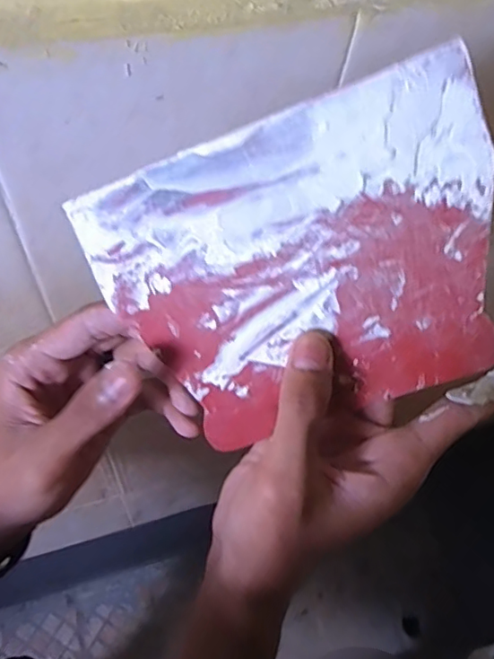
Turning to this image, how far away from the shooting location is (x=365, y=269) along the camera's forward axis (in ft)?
0.79

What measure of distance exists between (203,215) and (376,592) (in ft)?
5.64

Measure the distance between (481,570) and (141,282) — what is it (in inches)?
60.81

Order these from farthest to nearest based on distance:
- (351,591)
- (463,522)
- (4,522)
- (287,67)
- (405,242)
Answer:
(351,591) → (463,522) → (287,67) → (4,522) → (405,242)

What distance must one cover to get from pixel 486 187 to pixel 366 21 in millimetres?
131

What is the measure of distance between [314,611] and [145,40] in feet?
5.27

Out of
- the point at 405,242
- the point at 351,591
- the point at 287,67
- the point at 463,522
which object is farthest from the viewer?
the point at 351,591

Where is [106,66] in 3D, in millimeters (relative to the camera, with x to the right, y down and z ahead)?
(-69, -129, 273)

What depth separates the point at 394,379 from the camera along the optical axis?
0.25 metres

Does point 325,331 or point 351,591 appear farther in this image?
point 351,591

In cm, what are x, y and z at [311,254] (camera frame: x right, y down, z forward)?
(2.8, -3.2, 24.0)

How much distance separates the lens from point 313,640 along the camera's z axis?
60.16 inches

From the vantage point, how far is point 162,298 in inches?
9.82

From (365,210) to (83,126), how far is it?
16.2 centimetres

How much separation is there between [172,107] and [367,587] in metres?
1.72

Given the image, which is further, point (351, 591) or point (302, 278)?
point (351, 591)

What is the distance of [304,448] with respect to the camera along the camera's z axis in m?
0.23

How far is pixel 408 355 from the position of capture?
24.9 cm

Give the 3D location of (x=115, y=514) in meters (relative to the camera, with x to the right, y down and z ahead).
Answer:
(-0.239, 0.335, 0.995)

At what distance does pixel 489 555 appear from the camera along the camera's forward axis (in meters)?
1.47

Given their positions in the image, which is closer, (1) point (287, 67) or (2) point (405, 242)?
(2) point (405, 242)

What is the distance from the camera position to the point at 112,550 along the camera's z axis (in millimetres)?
1538

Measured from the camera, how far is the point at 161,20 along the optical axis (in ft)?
0.87
